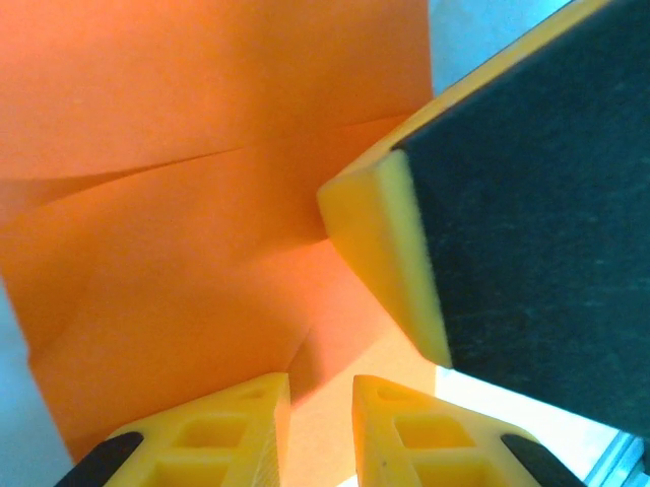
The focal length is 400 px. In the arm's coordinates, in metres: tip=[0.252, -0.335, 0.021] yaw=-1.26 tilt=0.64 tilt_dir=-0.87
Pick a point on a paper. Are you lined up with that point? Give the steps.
Paper: pixel (183, 254)
Going straight down, the gripper lands at: (306, 379)
Offset right in the image ~ -0.027 m
Offset up in the image ~ 0.036 m
Image right, in the arm's axes = (cos(yaw), sin(yaw)) = (cos(-1.26), sin(-1.26)) = (0.306, -0.952)
Image up, in the arm's axes = (-sin(yaw), cos(yaw)) = (0.952, 0.306)
Move = offset right * image right + offset up * image up = -0.027 * (0.306, -0.952) + 0.036 * (0.952, 0.306) = (0.026, 0.037) m
New position = tip + move = (0.252, -0.335) + (0.026, 0.037) = (0.278, -0.298) m
Length of the move = sqrt(0.026**2 + 0.037**2) = 0.045 m
Lined up (within 0.02 m)? 0.045 >= 0.02, so no
